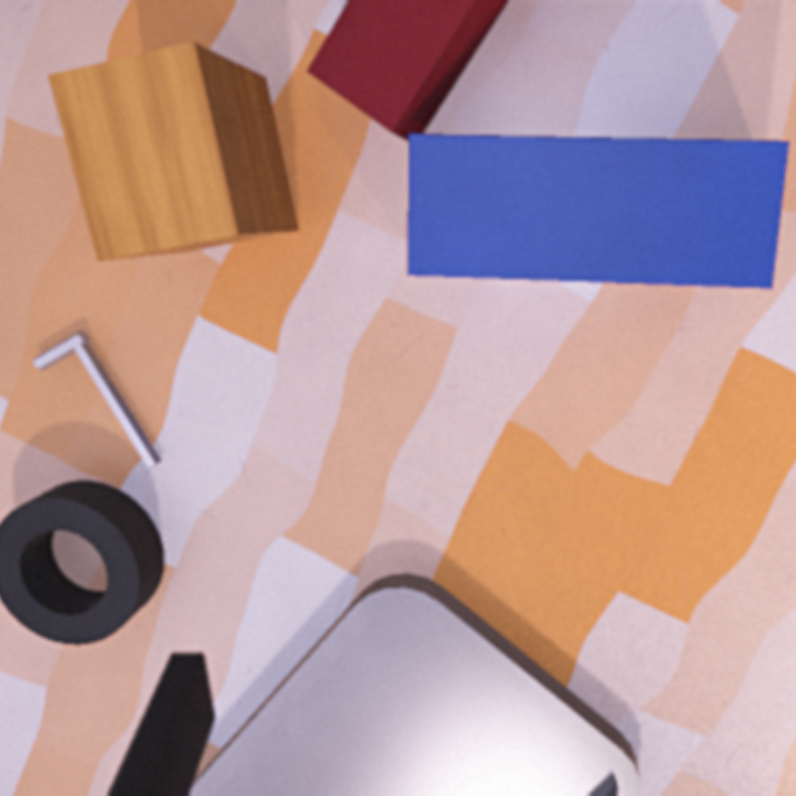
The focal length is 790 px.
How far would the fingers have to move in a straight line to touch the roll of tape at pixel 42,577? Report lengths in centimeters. 22.2 centimeters in a straight line.
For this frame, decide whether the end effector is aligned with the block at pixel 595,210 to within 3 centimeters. No
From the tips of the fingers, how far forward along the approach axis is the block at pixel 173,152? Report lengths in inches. 4.4 inches or so.
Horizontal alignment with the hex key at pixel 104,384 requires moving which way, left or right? That's left.
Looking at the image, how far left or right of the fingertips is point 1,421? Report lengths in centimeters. Should be 17.3 centimeters to the left.
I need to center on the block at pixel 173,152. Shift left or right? Easy: left.
